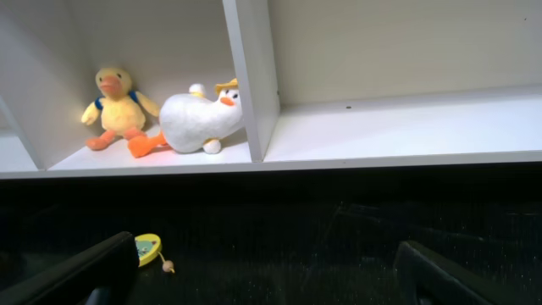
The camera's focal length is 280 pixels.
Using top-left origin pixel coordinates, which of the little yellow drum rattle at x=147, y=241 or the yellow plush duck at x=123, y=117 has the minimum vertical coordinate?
The yellow plush duck
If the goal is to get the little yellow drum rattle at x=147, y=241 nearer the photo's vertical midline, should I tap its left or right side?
Left
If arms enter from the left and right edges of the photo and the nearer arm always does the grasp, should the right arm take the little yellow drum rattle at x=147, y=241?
No
